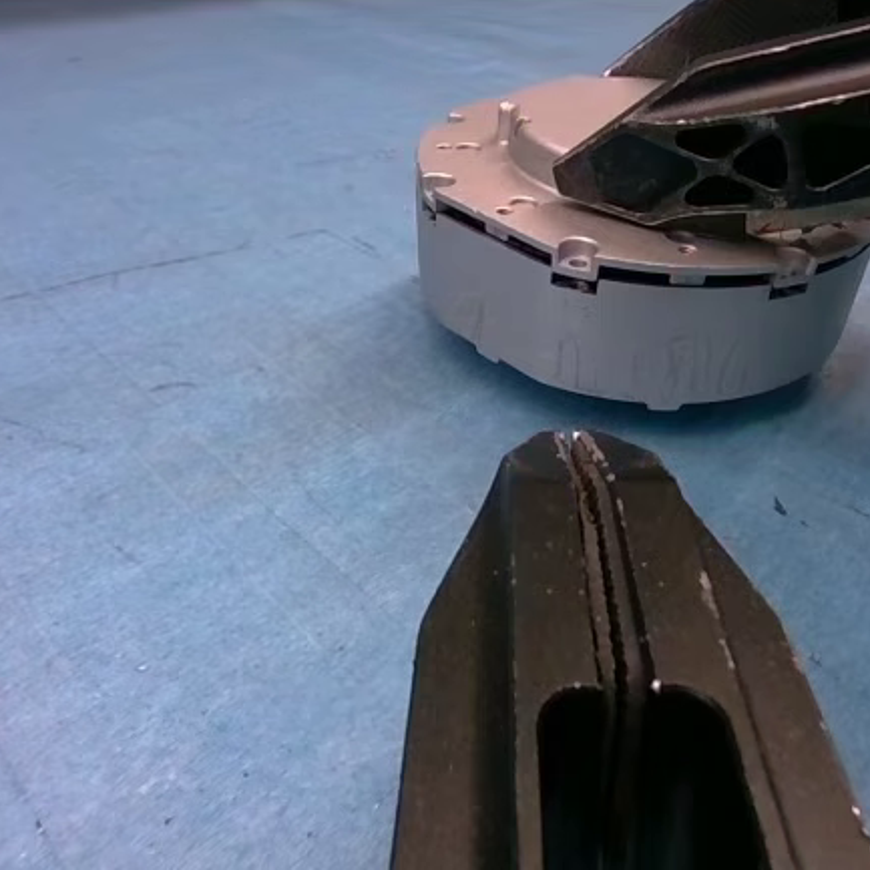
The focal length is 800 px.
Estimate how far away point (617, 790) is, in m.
0.063
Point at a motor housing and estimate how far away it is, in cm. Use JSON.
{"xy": [631, 320], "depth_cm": 13.9}
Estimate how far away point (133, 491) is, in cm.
13.7
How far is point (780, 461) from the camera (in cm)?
15.1
